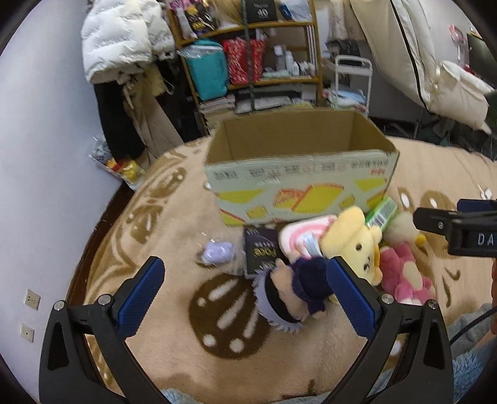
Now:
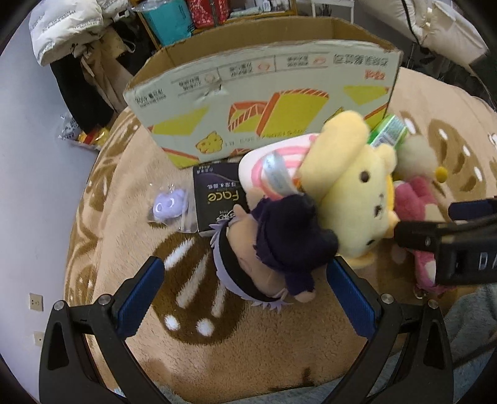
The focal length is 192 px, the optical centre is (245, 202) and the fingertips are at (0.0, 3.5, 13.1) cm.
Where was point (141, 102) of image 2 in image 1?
[217, 175]
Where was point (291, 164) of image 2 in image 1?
[316, 236]
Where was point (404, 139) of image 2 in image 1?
[394, 216]
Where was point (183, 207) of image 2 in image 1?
[231, 256]
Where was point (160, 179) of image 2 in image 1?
[209, 230]
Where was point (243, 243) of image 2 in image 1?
[284, 282]
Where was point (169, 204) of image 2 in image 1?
[220, 252]
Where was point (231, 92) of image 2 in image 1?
[282, 182]
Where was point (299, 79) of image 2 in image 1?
[327, 177]
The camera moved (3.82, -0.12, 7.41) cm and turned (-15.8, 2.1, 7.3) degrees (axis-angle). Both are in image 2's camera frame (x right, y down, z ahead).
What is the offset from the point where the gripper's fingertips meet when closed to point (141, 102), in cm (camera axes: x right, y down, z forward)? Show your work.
Match in image 1: (217, 175)
Lens distortion: too large to triangulate
Depth by eye ~ 12.3 cm
Right of the camera ~ -8.5 cm
Down from the camera ~ -8.1 cm
Offset = (right, down, depth) - fingertips = (-8.5, -8.1, 12.3) - (0.0, 3.5, 13.1) = (-8.5, -11.6, -0.8) cm
Would the fingertips close on that exact spot? no
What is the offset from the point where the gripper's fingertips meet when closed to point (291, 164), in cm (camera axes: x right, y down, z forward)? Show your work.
Match in image 1: (316, 236)
Lens distortion: too large to triangulate
Depth by eye ~ 13.6 cm
Right of the camera = (x - centre x) * depth / focal length = (291 - 245) * 13.6 / 192 = 3.3 cm
Down from the camera = (y - centre y) * depth / focal length = (164 - 202) * 13.6 / 192 = -2.7 cm
Offset = (right, down, depth) - fingertips = (3.3, -2.7, 13.6) - (0.0, 3.5, 13.1) = (3.3, -6.2, 0.5) cm
Would the fingertips close on that exact spot? no
